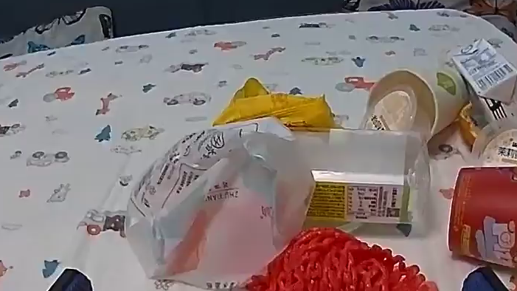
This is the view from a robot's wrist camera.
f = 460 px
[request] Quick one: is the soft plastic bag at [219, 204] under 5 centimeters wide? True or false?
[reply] False
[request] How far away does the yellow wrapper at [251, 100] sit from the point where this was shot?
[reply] 32.8 centimeters
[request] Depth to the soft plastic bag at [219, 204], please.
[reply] 24.7 centimeters
